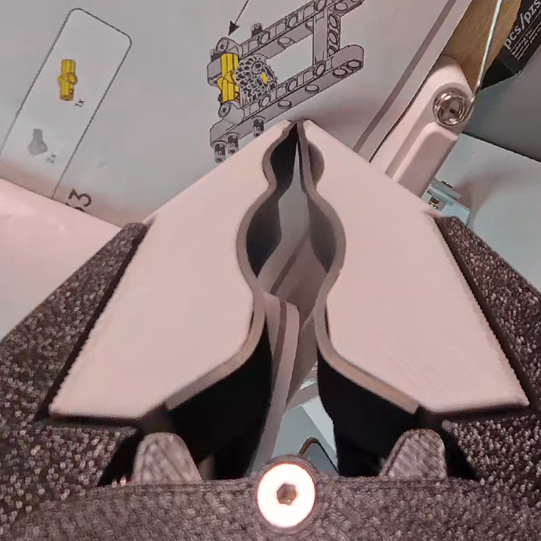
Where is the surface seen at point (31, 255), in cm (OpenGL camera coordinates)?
(-6.4, 0.6, -14.1)

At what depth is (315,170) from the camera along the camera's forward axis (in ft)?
0.391

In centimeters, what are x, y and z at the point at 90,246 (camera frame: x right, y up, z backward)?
(-5.0, 0.8, -14.4)

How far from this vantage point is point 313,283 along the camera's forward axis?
15.6 centimetres

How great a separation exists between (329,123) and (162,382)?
9.2 cm

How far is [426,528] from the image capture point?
0.177 feet

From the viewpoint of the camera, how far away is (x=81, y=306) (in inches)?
3.27

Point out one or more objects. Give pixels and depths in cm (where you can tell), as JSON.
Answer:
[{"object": "wire", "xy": [499, 4]}, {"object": "white book stand", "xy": [429, 138], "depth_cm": 13.4}]

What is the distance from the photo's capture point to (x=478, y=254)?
8.7 centimetres

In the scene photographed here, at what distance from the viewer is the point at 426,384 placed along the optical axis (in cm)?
7.0

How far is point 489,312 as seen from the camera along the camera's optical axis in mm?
78

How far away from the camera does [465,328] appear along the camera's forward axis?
7.6 cm
